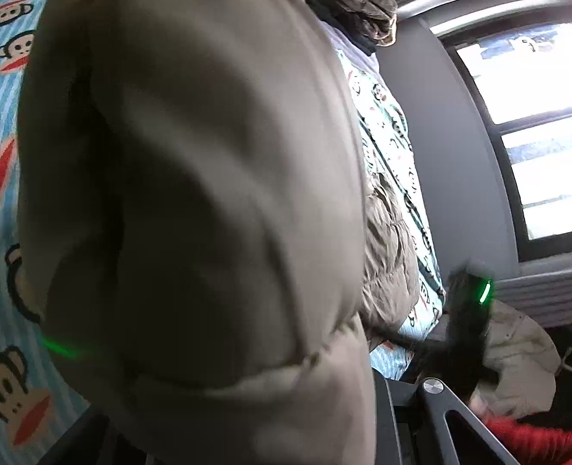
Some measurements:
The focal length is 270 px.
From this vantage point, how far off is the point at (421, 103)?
41.2 inches
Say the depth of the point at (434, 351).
8.2 inches
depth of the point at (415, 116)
42.4 inches
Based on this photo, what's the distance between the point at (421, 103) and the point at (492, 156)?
16.7 inches
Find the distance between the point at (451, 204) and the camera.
42.0 inches
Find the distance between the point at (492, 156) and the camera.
35.9 inches
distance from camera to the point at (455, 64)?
35.7 inches
